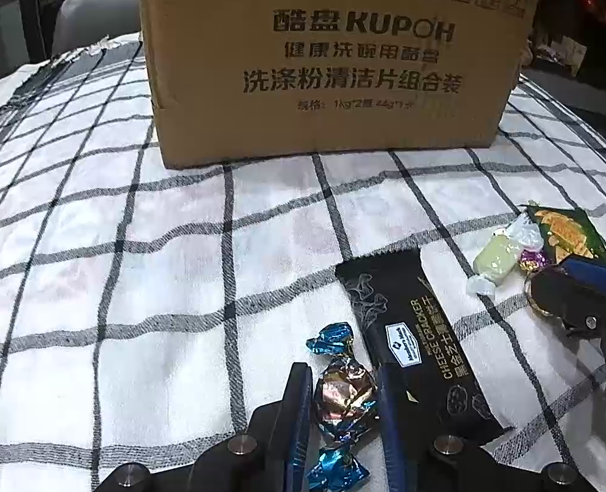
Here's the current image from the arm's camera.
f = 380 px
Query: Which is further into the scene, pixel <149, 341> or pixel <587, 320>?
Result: pixel <149, 341>
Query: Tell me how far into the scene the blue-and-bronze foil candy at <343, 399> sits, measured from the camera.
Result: 111 mm
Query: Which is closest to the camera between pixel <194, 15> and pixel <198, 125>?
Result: pixel <194, 15>
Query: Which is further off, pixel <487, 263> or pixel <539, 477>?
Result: pixel <487, 263>
